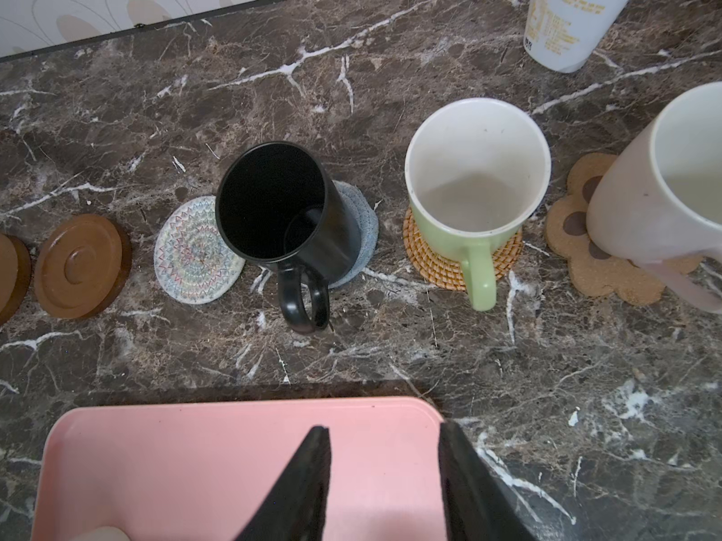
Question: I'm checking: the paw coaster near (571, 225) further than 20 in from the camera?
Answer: no

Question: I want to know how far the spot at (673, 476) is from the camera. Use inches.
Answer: 8.1 in

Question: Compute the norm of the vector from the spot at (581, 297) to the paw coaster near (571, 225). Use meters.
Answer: 0.058 m

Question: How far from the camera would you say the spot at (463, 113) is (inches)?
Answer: 7.3 in

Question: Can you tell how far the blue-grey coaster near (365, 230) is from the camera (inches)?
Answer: 11.4 in

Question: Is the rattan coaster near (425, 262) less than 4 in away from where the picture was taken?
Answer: no

